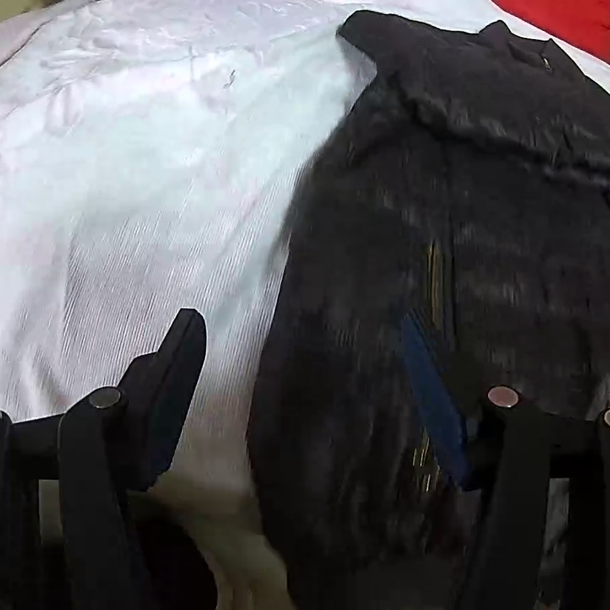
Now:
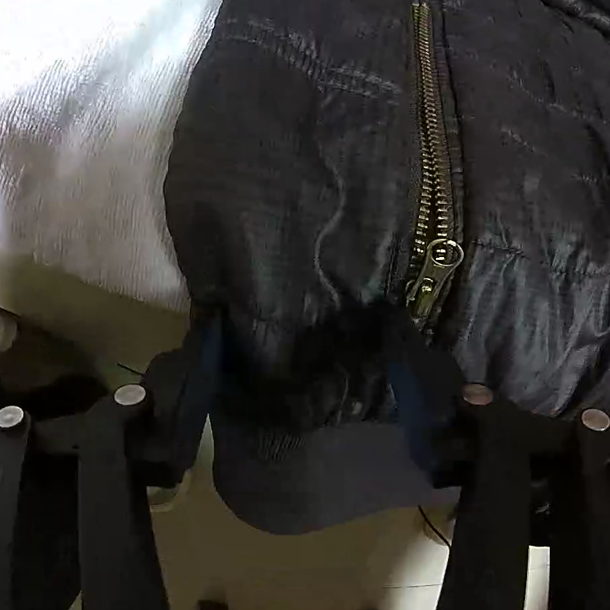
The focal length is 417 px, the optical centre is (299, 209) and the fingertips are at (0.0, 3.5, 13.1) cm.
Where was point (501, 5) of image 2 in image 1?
[504, 214]
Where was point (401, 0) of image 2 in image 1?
[417, 251]
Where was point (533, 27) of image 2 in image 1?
[532, 228]
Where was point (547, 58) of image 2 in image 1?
[543, 260]
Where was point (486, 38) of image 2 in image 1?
[488, 262]
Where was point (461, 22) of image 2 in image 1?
[468, 254]
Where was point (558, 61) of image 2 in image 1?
[553, 259]
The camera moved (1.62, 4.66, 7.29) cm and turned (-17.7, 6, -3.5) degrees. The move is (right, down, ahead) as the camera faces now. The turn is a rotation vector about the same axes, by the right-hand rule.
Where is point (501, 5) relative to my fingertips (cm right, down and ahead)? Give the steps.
Match in image 1: (504, 214)
Lens distortion: too large to triangulate
Depth by eye ≈ 17.6 cm
Right of the camera ≈ 10.3 cm
Down from the camera ≈ -10.5 cm
Offset = (right, down, depth) − fingertips = (10.3, -10.5, 17.6) − (0.0, 3.5, 13.1) = (10.3, -14.0, 4.5) cm
Between the fingers? no
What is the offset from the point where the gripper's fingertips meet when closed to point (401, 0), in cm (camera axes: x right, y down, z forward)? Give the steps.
Match in image 1: (417, 251)
Lens distortion: too large to triangulate
Depth by eye ≈ 14.6 cm
Right of the camera ≈ 4.1 cm
Down from the camera ≈ -8.3 cm
Offset = (right, down, depth) − fingertips = (4.1, -8.3, 14.6) − (0.0, 3.5, 13.1) = (4.1, -11.8, 1.5) cm
Between the fingers? no
